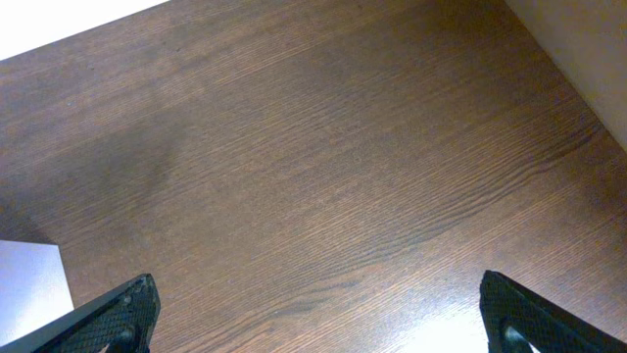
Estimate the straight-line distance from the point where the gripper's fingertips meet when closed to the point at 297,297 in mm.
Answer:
248

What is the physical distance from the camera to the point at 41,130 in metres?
0.360

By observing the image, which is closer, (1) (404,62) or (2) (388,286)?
(2) (388,286)

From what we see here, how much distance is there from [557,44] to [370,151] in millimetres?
304

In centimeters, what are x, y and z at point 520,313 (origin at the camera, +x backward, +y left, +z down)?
(-7.6, -5.1, 3.3)

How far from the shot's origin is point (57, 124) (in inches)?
14.30

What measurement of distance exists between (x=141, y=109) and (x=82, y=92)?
2.96 inches

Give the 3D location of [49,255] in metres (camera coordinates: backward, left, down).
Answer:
(-0.309, 0.256, 0.079)

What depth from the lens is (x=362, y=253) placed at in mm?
341

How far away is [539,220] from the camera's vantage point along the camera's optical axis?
36.3 centimetres

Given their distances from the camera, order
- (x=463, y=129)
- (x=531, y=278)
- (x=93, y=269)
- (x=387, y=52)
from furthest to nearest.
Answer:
(x=387, y=52) > (x=463, y=129) > (x=531, y=278) > (x=93, y=269)

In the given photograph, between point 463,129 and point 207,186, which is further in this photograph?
point 463,129

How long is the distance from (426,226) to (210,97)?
293 millimetres

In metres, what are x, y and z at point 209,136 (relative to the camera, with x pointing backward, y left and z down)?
(-0.369, 0.118, -0.045)

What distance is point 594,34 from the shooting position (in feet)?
1.262

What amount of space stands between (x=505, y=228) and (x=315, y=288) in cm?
22.4

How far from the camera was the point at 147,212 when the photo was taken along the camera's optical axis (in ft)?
1.118

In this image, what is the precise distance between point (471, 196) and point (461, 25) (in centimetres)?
24.2

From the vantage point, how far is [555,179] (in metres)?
0.378

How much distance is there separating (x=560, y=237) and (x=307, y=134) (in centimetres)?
31.3

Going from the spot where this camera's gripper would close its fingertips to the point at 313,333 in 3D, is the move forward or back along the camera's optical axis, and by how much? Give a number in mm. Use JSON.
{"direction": "forward", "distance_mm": 222}

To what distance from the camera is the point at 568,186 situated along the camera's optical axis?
1.234 ft

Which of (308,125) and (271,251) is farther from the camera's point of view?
(308,125)

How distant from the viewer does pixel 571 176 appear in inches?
14.98

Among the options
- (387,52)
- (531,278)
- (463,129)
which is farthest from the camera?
(387,52)

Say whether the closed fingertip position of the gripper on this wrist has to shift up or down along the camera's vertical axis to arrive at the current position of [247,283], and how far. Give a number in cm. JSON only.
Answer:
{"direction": "down", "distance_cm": 7.7}

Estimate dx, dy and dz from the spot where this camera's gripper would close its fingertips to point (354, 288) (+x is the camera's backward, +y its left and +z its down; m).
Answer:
(-0.236, -0.045, 0.083)
